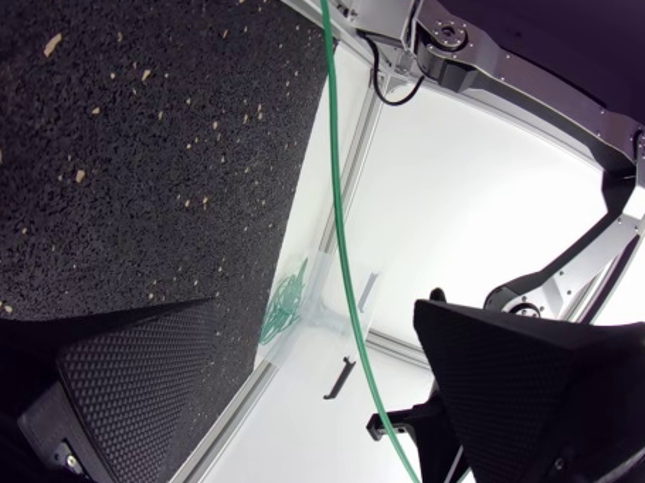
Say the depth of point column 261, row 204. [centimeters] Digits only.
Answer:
33.5
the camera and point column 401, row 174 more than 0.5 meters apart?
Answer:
yes
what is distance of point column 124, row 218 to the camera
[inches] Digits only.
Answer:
6.0
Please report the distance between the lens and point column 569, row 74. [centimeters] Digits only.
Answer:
189.3
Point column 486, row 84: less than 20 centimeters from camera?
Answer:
no
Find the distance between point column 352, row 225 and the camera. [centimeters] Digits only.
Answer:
84.5
